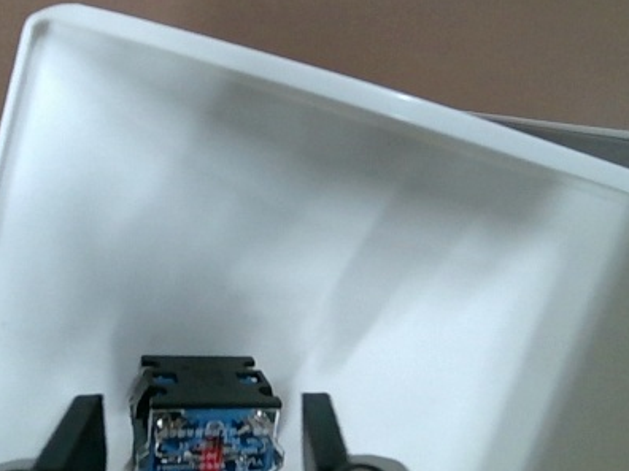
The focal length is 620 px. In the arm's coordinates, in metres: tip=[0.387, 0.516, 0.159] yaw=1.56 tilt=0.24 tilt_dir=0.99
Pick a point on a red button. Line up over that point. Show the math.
Red button: at (205, 459)
Where the gripper would land: (201, 422)
Error right in the image ≈ 0.000 m
Error up in the image ≈ -0.008 m
Image right, in the arm's axes = (cos(yaw), sin(yaw)) = (cos(1.56), sin(1.56)) = (0.011, 1.000)
Image up, in the arm's axes = (-sin(yaw), cos(yaw)) = (-1.000, 0.011)
Move = error right · image right + error up · image up = 0.000 · (0.011, 1.000) + (-0.008) · (-1.000, 0.011) = (0.008, 0.000) m
Goal = tip + move = (0.387, 0.516) + (0.008, 0.000) = (0.395, 0.516) m
Distance to move = √(0.008² + 0.000²) = 0.008 m
Already lined up (within 0.02 m)? 0.008 < 0.02, so yes
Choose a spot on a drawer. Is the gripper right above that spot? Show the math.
Drawer: at (16, 214)
Where the gripper would land: (201, 422)
Error right in the image ≈ -0.047 m
Error up in the image ≈ 0.053 m
Image right, in the arm's axes = (cos(yaw), sin(yaw)) = (cos(1.56), sin(1.56)) = (0.011, 1.000)
Image up, in the arm's axes = (-sin(yaw), cos(yaw)) = (-1.000, 0.011)
Move = error right · image right + error up · image up = -0.047 · (0.011, 1.000) + 0.053 · (-1.000, 0.011) = (-0.054, -0.046) m
Goal = tip + move = (0.387, 0.516) + (-0.054, -0.046) = (0.333, 0.470) m
Distance to move = √((-0.054)² + (-0.046)²) = 0.071 m
Lined up (within 0.02 m)? 0.071 ≥ 0.02, so no
